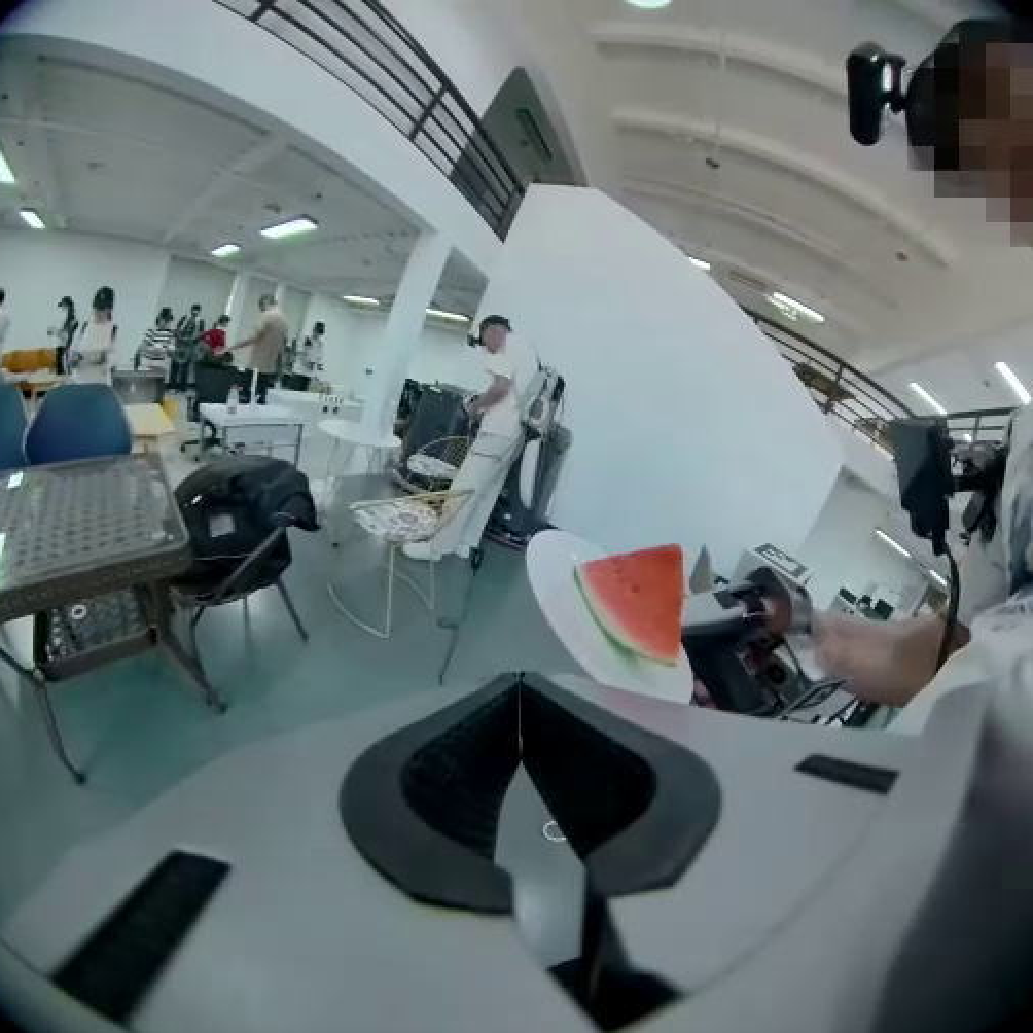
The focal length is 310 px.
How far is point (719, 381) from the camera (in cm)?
241.1
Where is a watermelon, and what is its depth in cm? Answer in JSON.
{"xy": [634, 591], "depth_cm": 18.4}
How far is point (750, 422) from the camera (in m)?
2.377
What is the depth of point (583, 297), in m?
2.702
